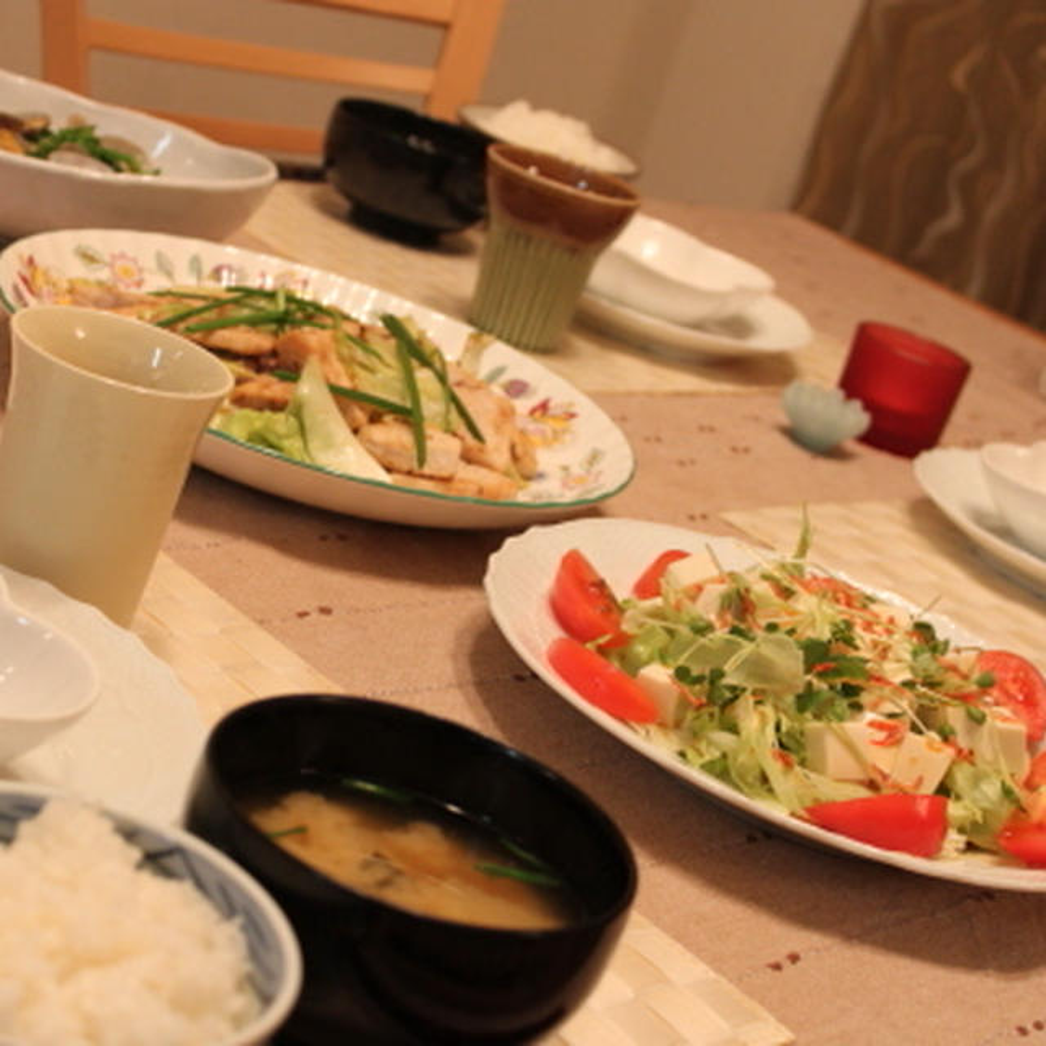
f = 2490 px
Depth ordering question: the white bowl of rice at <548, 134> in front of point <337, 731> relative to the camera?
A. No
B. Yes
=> A
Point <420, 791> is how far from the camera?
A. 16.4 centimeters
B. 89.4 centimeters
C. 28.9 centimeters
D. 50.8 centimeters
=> B
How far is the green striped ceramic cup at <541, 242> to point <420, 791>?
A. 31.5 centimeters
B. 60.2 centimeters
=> B
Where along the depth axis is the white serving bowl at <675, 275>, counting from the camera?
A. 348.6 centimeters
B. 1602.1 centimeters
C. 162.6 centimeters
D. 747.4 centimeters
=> C
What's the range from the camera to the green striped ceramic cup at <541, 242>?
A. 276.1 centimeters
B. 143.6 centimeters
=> B
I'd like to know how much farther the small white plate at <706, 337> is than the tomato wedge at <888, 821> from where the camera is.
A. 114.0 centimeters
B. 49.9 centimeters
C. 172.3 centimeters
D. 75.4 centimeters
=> B
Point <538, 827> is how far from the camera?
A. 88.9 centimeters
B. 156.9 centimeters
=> A
